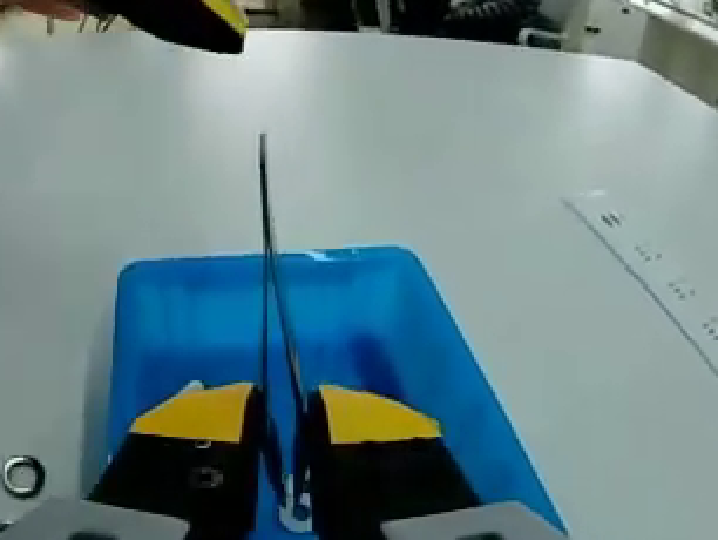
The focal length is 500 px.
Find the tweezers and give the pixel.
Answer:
[268, 261]

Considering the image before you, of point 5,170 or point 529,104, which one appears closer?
point 5,170

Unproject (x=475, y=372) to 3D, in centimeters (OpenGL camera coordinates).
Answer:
(4.0, -3.6, -16.7)

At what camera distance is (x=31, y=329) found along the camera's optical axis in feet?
0.654

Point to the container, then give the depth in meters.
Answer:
(357, 308), 0.222 meters

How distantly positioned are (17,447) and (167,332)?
0.271 feet

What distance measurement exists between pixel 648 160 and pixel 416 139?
273mm

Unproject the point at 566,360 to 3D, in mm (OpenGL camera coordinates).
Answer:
(110, -52, -245)

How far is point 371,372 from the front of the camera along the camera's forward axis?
22.2cm

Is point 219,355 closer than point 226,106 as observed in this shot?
Yes

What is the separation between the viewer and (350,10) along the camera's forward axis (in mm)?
1974

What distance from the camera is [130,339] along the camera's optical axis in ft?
0.532

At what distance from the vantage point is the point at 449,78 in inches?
21.90

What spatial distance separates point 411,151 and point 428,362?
0.794 feet

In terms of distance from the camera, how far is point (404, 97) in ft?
1.597

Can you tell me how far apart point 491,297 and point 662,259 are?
0.164 m

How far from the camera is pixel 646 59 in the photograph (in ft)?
7.830

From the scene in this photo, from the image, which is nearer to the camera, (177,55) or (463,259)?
(463,259)

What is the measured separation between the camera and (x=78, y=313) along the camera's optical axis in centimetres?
21.5
